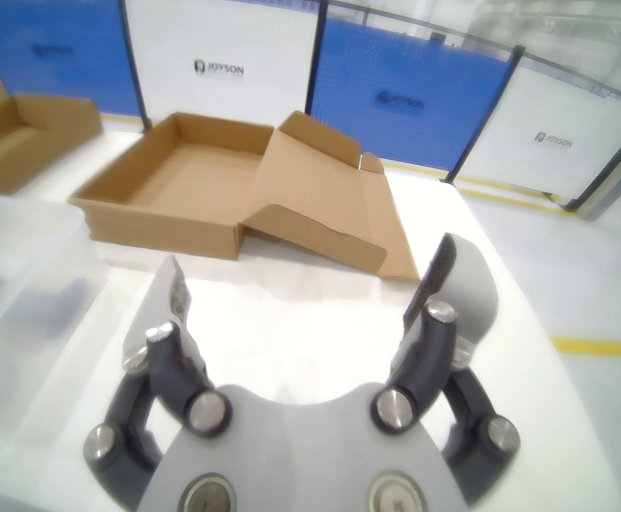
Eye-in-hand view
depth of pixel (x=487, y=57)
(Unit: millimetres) 1751 mm
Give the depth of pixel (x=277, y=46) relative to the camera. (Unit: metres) 1.779 m
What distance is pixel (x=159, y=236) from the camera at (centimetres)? 31.1 cm
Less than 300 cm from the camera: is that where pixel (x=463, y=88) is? Yes
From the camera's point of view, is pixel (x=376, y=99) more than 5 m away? No
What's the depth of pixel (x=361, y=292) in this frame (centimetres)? 33.9 cm
